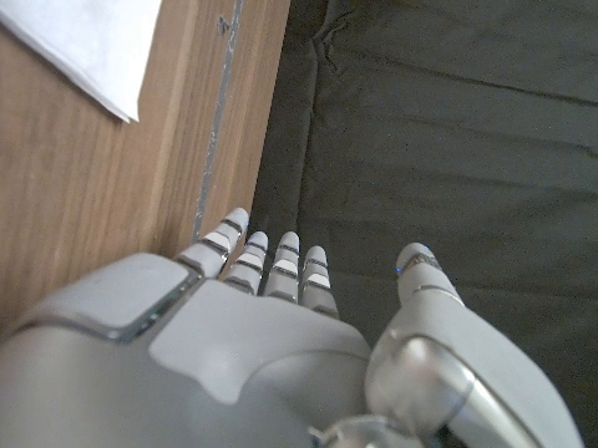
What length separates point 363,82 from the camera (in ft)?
1.753

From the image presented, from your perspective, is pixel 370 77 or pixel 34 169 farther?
pixel 370 77

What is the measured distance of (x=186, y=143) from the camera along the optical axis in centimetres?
20.2

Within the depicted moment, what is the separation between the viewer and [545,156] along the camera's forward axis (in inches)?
21.53

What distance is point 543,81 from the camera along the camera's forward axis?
0.547 metres

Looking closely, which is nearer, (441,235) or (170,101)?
(170,101)

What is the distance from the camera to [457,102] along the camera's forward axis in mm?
541

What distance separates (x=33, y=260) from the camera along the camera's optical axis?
0.098 metres

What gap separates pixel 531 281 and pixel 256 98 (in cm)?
61.0

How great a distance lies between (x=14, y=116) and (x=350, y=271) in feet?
1.635

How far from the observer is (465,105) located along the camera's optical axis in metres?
0.541

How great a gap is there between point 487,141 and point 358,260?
1.100 ft

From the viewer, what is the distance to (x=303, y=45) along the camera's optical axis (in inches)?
20.89

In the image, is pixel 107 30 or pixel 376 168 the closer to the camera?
pixel 107 30

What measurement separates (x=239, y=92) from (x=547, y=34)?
2.098 ft

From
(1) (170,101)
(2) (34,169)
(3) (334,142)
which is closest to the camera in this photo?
(2) (34,169)

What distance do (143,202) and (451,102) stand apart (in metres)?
0.579

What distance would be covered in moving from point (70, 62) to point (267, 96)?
40.9cm

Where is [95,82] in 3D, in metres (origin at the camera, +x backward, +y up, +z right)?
(-0.106, 0.048, -0.075)

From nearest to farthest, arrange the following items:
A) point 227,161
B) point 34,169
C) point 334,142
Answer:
point 34,169 → point 227,161 → point 334,142

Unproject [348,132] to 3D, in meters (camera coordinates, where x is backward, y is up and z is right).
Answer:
(-0.533, 0.161, 0.095)

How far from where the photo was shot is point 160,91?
0.158 m

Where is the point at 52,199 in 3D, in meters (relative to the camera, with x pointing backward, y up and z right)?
(-0.102, 0.008, -0.089)
